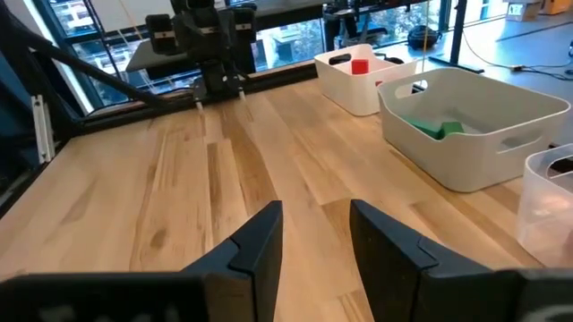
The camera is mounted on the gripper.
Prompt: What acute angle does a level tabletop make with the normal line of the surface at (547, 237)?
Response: 1 deg

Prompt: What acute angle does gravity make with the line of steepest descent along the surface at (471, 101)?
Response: 5 deg

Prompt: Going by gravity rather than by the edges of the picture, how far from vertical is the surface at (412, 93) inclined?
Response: 10 deg

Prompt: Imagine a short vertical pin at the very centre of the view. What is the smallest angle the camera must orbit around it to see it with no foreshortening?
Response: 32 deg

